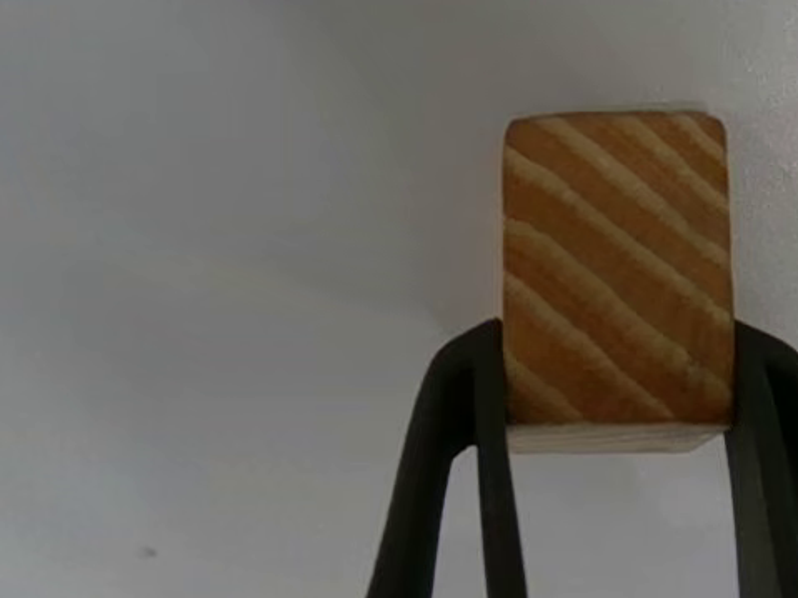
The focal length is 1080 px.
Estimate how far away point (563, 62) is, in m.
0.115
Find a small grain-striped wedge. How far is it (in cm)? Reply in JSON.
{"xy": [613, 244], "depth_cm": 10.6}
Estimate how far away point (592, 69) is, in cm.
11.6
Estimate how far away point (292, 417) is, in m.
0.139
